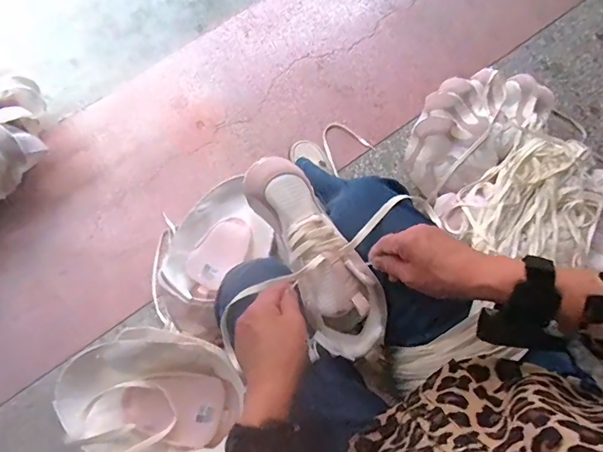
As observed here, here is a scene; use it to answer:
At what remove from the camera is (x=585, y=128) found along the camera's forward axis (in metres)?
1.110

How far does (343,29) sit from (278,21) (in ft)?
0.608

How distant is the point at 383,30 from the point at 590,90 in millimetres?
593

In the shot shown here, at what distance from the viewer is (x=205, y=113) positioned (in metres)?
1.093

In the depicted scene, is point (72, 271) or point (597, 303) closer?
point (597, 303)

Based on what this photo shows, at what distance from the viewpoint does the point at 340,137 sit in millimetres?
1063

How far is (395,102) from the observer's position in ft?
3.537

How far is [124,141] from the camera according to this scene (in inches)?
42.07

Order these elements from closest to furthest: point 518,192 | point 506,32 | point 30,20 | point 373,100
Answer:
point 518,192
point 373,100
point 506,32
point 30,20

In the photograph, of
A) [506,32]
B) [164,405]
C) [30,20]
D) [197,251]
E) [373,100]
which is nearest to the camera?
[164,405]

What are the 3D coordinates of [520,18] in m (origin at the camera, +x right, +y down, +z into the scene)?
(0.629, -0.599, 1.231)

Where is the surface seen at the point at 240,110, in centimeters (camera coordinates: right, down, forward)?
(-15.7, -29.6, 109.9)

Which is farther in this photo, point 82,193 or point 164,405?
point 82,193

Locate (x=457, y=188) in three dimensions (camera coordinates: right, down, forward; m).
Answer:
(0.334, -0.079, 0.914)

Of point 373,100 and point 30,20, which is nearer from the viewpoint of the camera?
point 373,100

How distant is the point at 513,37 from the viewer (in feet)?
3.913

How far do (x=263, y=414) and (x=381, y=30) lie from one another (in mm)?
1150

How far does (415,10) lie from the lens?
4.137 feet

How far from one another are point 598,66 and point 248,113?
1003 millimetres

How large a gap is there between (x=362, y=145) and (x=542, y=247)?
45.8cm

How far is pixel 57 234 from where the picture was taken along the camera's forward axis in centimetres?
101.4

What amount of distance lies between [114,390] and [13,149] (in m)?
0.636

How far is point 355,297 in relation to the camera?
472 mm
